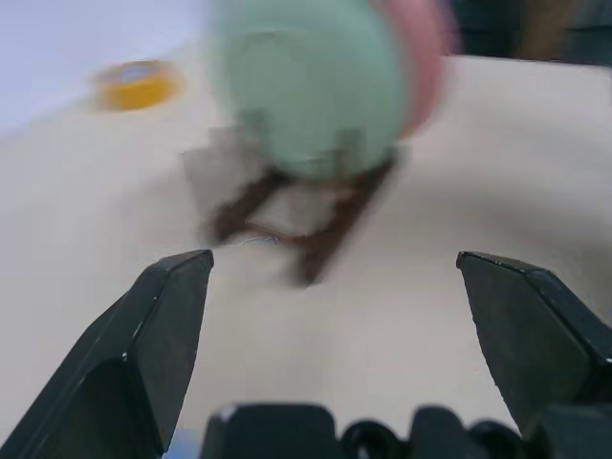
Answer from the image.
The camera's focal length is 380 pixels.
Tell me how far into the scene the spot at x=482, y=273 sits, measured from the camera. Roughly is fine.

9 cm.

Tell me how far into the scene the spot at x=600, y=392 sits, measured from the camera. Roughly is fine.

6 cm.

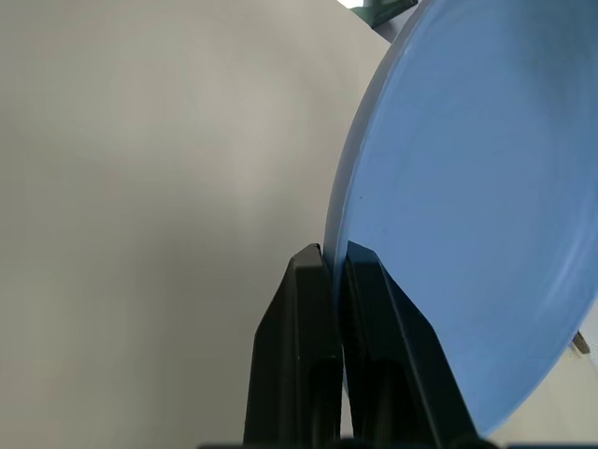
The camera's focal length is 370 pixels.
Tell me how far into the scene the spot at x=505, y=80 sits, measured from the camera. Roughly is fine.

13 cm.

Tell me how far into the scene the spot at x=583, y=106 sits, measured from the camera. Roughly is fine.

16 cm.

